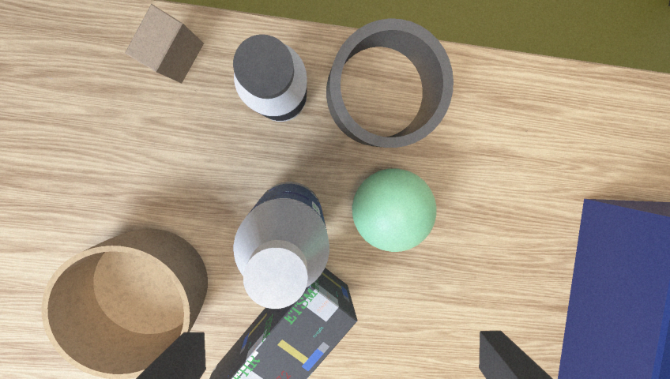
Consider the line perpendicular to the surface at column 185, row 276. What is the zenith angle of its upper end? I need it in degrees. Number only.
90
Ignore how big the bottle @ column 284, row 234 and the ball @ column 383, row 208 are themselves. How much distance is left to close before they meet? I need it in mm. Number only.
23
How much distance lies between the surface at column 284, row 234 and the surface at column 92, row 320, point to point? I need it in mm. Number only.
218
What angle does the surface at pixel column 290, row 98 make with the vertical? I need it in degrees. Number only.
20
